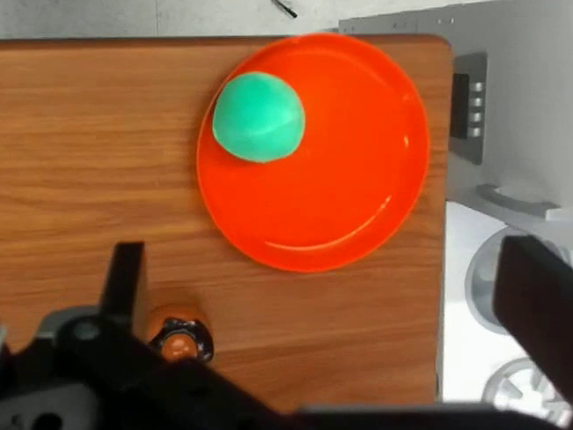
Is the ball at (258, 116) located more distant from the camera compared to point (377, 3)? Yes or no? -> no
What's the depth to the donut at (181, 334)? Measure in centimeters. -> 50.6
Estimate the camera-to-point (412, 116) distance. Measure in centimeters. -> 53.0
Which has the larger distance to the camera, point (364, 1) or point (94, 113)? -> point (364, 1)
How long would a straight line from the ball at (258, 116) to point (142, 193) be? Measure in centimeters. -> 11.7
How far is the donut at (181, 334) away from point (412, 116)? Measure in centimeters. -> 25.2
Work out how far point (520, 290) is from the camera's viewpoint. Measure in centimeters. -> 15.8
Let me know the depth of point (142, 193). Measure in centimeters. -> 49.2
